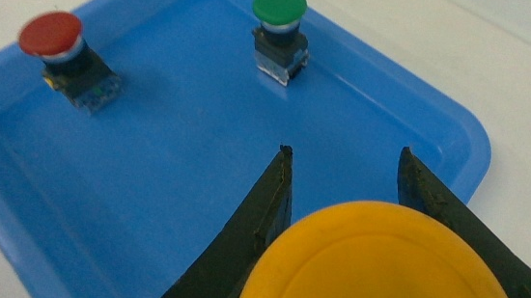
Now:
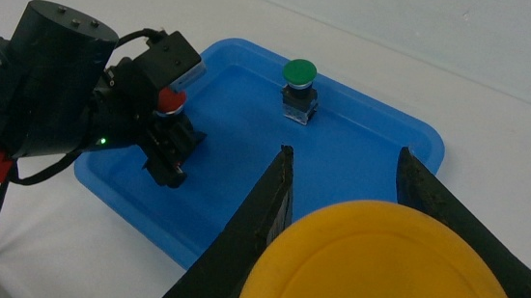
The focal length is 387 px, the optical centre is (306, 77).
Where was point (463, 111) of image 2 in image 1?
[523, 93]
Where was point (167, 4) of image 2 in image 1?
out of view
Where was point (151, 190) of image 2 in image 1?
[39, 157]
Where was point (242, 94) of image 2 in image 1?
[206, 29]
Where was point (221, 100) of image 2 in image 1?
[174, 35]
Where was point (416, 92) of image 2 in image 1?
[456, 55]
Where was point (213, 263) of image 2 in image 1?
on the gripper
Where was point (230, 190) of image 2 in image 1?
[154, 173]
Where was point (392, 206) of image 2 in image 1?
on the gripper
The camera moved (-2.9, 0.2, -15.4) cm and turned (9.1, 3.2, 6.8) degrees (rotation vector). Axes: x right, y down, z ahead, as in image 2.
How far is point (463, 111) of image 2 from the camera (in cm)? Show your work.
In image 1: (523, 93)
Lens distortion: small
Corrected for the turn = (523, 93) rotated by (-9.1, -3.2, -6.8) degrees = (502, 130)
Disparity in x = 502 − 463 = 39 px
Pixels from centre = 502 − 306 = 196 px
Depth = (focal length × move right − pixels from centre × move ahead) / disparity = (387 × (-2.9) − 196 × (-15.4)) / 39 = (-1122.3 − (-3018.4)) / 39 = 1896.1 / 39 = 48.6 cm
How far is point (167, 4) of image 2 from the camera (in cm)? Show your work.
In image 1: out of view, so can't triangulate
Depth by eye ≈ 65.5 cm
